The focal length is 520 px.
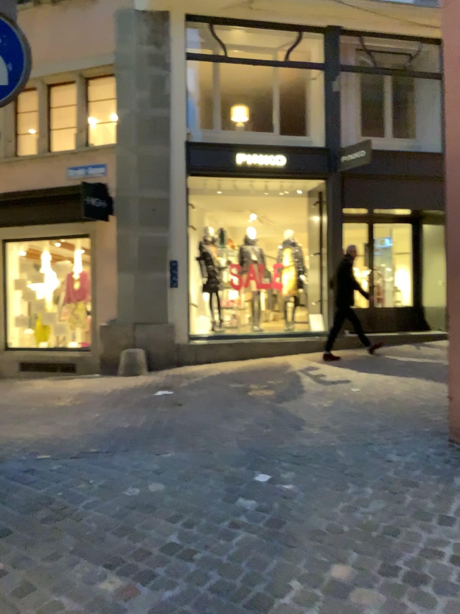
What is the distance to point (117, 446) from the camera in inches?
146

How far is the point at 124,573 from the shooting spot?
210 cm

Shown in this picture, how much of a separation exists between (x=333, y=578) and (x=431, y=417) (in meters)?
2.19

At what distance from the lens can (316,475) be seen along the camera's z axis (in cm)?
296

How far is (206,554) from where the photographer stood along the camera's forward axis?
2.17m

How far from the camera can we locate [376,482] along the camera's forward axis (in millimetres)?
2816

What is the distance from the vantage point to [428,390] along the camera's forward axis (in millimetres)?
4461

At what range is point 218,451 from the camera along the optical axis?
3465 millimetres

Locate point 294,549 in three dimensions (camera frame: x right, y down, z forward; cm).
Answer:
(27, 104, 216)

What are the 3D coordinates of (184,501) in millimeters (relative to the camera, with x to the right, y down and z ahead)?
(-230, 1037, 2670)

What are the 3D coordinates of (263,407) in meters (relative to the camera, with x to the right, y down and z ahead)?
(0.31, 0.96, 4.62)

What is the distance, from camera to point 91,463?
132 inches

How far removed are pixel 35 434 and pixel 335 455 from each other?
2.39m

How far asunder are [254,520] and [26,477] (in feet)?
5.06

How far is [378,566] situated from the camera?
202cm
